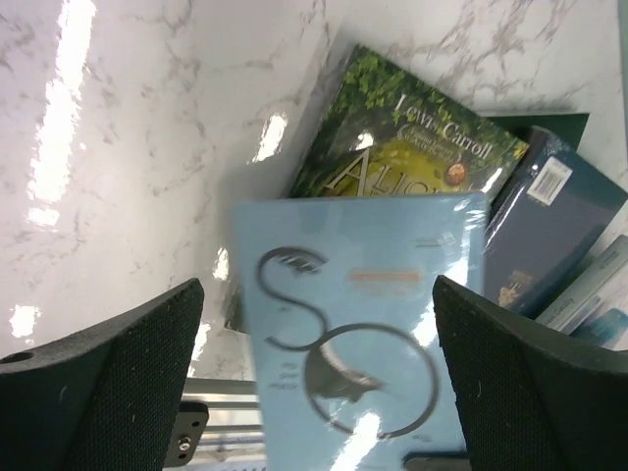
Only counting the approach direction, the pale mint book at [339, 272] is forward of the fingertip plane by forty-four millimetres.
The gap from the gripper tips to the navy book at [556, 203] is around two hundred sixty-four millimetres.
Along the tool axis, the cover at [393, 136] sits beyond the tool tip by one hundred twenty-nine millimetres.
Relative to the jaws, the side-to-side position of the cover at [393, 136] is fifty millimetres right.
The lateral offset of the pale mint book at [339, 272] from the gripper fingertips is thirteen millimetres right.
